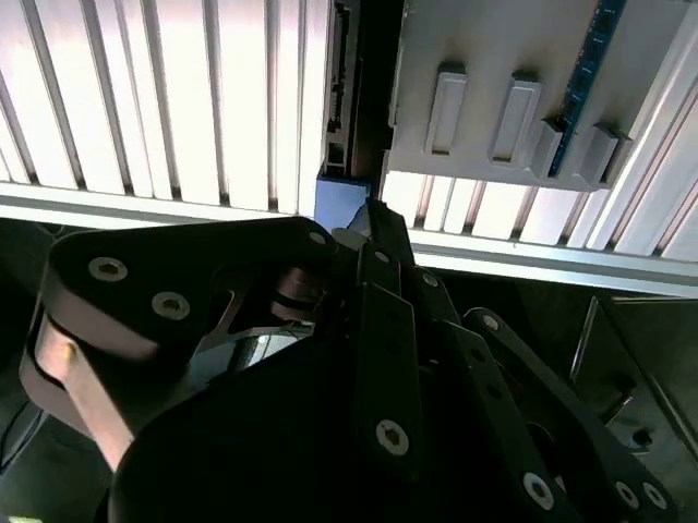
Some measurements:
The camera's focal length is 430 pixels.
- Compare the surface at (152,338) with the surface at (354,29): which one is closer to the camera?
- Checking the surface at (152,338) against the surface at (354,29), the one with less depth is the surface at (152,338).
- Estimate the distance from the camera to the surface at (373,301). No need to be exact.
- The depth of the surface at (373,301) is 9 cm.
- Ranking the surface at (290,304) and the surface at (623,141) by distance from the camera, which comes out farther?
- Of the two, the surface at (290,304) and the surface at (623,141), the farther is the surface at (623,141).
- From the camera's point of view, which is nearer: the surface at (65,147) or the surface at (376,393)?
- Between the surface at (65,147) and the surface at (376,393), the one more in the foreground is the surface at (376,393).
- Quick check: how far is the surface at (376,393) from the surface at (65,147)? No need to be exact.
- The surface at (376,393) and the surface at (65,147) are 36 cm apart.
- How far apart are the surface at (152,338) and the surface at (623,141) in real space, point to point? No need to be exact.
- Between the surface at (152,338) and the surface at (623,141), the distance is 30 cm.
